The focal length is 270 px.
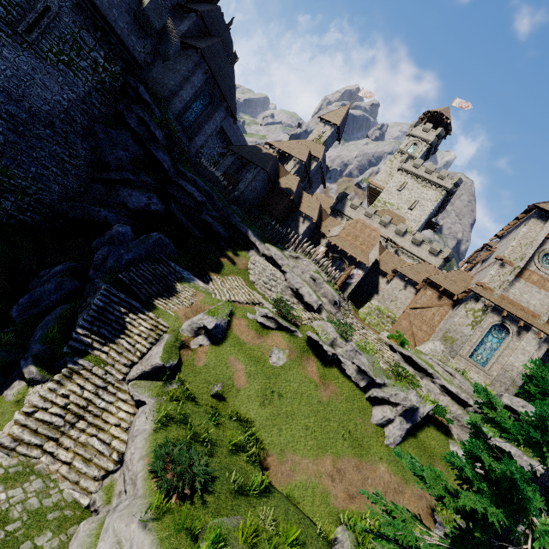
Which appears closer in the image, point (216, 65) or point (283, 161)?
point (216, 65)

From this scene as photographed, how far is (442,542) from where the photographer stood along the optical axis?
587 centimetres

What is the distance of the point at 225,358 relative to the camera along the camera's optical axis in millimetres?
15234

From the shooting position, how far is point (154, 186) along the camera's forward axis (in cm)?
2255

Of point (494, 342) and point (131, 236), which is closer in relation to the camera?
point (131, 236)

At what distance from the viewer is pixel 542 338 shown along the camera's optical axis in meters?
20.4

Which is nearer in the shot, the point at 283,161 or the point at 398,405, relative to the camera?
the point at 398,405

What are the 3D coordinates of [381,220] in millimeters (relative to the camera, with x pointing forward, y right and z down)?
(47094, 18322, -9198)

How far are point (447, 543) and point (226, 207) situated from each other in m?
25.9

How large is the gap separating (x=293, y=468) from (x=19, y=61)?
25196mm

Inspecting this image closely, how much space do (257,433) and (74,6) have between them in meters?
24.6

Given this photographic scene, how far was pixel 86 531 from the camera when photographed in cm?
767

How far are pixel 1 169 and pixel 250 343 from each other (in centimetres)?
1829

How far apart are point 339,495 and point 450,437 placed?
10095 millimetres

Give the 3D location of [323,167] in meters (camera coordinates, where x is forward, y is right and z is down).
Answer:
(43.09, 7.74, -16.77)

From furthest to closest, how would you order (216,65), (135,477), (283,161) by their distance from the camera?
(283,161)
(216,65)
(135,477)

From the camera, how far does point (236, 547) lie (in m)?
7.26

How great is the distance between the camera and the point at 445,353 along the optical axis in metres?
22.1

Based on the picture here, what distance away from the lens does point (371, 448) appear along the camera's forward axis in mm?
14062

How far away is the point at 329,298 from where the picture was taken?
968 inches

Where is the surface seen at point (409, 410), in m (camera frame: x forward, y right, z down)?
(15.98, 7.86, 7.91)

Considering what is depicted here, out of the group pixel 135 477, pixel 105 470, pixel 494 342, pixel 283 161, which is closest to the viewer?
pixel 135 477

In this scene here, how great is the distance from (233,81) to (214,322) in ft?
79.9
